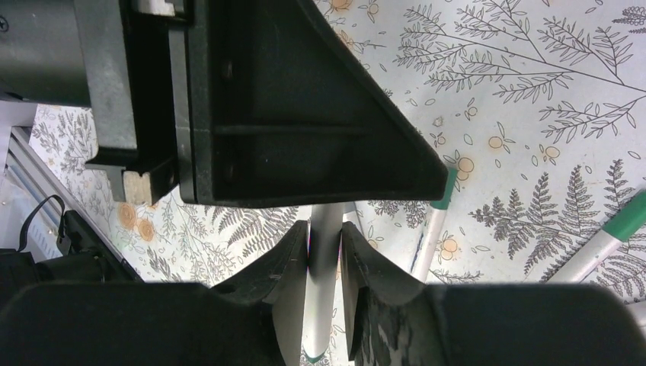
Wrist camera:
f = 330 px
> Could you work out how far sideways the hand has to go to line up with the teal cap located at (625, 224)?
right: 175mm
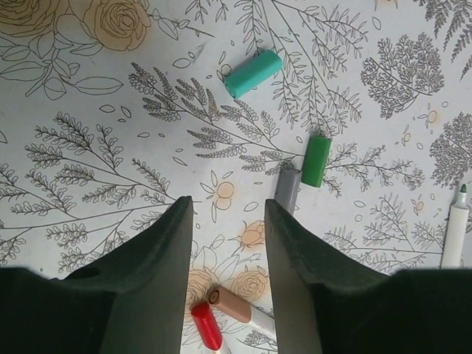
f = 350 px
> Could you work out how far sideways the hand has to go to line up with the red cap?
left: 13mm
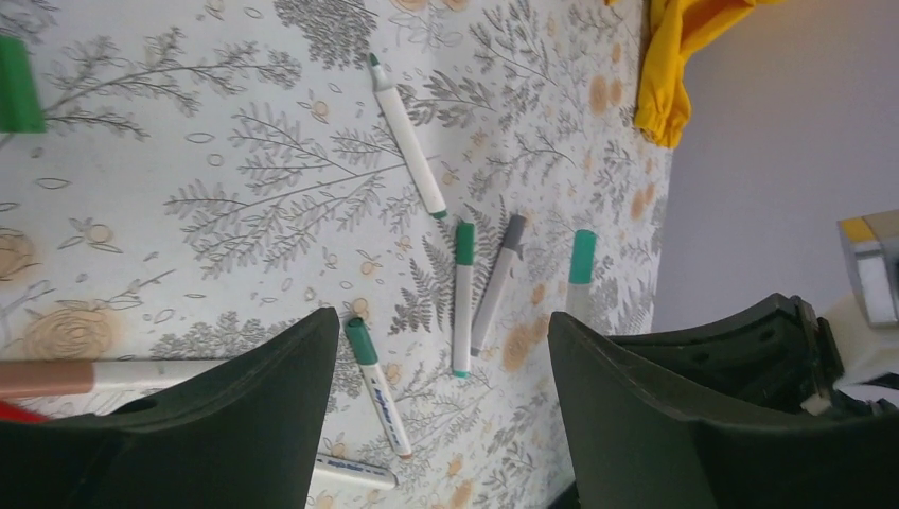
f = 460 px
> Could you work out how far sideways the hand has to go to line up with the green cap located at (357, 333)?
left: 56mm
